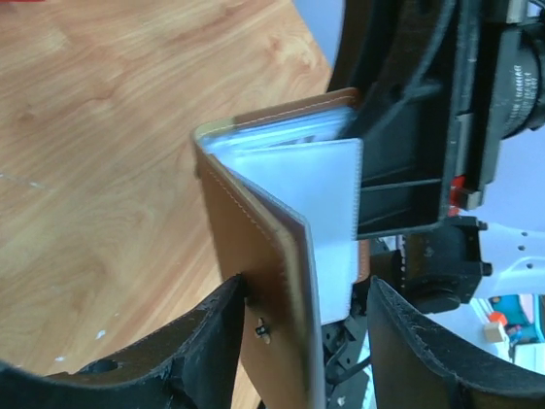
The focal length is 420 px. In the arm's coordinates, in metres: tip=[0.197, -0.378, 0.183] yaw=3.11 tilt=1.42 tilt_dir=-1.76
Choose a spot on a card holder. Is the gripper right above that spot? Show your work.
Card holder: at (278, 174)
Where the gripper would land: (94, 348)
Offset right in the picture ≈ -0.011 m, ignoring height (the point only appears right of the landing spot because of the viewpoint)
Offset up in the picture ≈ 0.045 m
Picture right, in the arm's axes = (cos(yaw), sin(yaw)) = (cos(3.11), sin(3.11)) = (-1.000, 0.032)
Picture up, in the arm's axes = (-sin(yaw), cos(yaw)) = (-0.032, -1.000)
Move = offset right · picture right + offset up · picture up = -0.011 · (-1.000, 0.032) + 0.045 · (-0.032, -1.000) = (0.010, -0.045) m
New position = tip + move = (0.197, -0.378) + (0.010, -0.045) = (0.207, -0.423) m
Length of the move = √(0.010² + (-0.045)²) = 0.046 m
Lined up (within 0.02 m)? 0.046 ≥ 0.02, so no
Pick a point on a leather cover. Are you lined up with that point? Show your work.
Leather cover: at (258, 233)
Where the gripper would land: (94, 348)
Offset right in the picture ≈ -0.038 m, ignoring height (the point only appears right of the landing spot because of the viewpoint)
Offset up in the picture ≈ 0.001 m
Picture right, in the arm's axes = (cos(yaw), sin(yaw)) = (cos(3.11), sin(3.11)) = (-1.000, 0.032)
Picture up, in the arm's axes = (-sin(yaw), cos(yaw)) = (-0.032, -1.000)
Move = offset right · picture right + offset up · picture up = -0.038 · (-1.000, 0.032) + 0.001 · (-0.032, -1.000) = (0.038, -0.002) m
New position = tip + move = (0.197, -0.378) + (0.038, -0.002) = (0.235, -0.380) m
Length of the move = √(0.038² + (-0.002)²) = 0.038 m
Lined up (within 0.02 m)? 0.038 ≥ 0.02, so no
